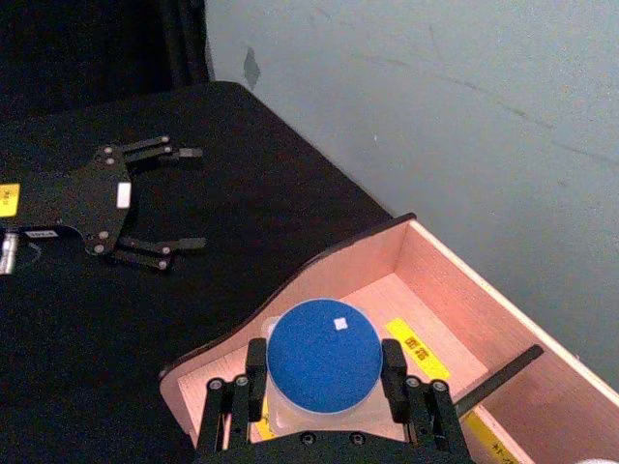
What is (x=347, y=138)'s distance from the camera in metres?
0.50

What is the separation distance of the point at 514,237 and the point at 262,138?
38.9 cm

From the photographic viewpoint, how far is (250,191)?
0.49 metres

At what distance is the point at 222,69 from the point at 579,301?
74.8 cm

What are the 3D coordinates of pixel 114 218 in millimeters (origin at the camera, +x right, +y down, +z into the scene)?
(-132, -9, 260)

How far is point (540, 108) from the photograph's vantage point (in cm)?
27.7

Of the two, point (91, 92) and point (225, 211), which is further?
point (91, 92)

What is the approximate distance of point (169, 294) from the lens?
1.225 ft

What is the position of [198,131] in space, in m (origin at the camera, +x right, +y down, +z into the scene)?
(-0.170, -0.158, 0.598)

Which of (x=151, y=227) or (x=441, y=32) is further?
(x=151, y=227)

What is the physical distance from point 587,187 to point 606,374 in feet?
0.52

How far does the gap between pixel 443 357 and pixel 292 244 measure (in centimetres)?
22.4

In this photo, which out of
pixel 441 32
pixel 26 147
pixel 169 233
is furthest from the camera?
pixel 26 147

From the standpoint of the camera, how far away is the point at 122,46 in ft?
2.40

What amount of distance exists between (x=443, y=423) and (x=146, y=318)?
11.95 inches

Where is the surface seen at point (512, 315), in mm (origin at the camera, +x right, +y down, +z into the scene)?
(112, 46, 208)

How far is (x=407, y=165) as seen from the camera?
16.61 inches

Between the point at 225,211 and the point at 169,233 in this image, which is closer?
the point at 169,233

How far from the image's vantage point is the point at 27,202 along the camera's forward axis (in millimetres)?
253

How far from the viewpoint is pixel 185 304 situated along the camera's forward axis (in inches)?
14.40

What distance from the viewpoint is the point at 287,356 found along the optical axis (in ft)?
0.50

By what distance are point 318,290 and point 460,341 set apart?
0.10 metres

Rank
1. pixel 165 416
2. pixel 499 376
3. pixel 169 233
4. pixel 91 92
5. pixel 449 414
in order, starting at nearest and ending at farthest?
pixel 449 414, pixel 499 376, pixel 165 416, pixel 169 233, pixel 91 92
